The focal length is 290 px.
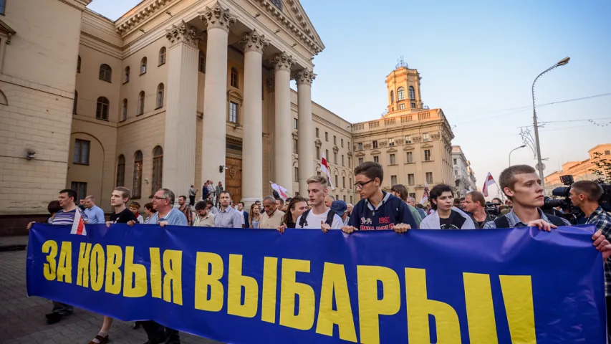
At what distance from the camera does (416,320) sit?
2.50 meters

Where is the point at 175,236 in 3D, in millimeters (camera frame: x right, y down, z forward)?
(-1721, 856, 3861)

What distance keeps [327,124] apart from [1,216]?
1417 inches

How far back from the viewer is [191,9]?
63.1 ft

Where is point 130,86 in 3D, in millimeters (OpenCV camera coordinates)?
(-13481, -6602, 22562)

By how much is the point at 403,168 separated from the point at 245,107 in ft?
111

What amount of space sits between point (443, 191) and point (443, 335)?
213cm

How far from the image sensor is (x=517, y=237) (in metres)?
2.35

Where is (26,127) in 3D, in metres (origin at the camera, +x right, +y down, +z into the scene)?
(-14.63, -2.35, 15.36)

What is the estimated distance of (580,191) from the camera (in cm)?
314

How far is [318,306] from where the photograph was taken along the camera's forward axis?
2895mm

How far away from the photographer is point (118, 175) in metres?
22.4

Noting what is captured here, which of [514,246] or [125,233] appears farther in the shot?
[125,233]

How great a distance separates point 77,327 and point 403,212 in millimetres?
5164

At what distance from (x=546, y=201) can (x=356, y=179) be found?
2709 millimetres

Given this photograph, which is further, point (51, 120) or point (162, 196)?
point (51, 120)

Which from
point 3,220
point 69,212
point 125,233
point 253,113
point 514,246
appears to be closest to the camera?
point 514,246

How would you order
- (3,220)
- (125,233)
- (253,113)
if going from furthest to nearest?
(253,113) > (3,220) > (125,233)

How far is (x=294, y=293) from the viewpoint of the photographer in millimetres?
3033

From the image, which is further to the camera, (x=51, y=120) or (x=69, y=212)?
(x=51, y=120)

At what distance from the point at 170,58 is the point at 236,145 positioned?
7.66 metres

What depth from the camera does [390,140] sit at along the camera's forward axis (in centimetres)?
4888

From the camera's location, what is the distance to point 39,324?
461cm
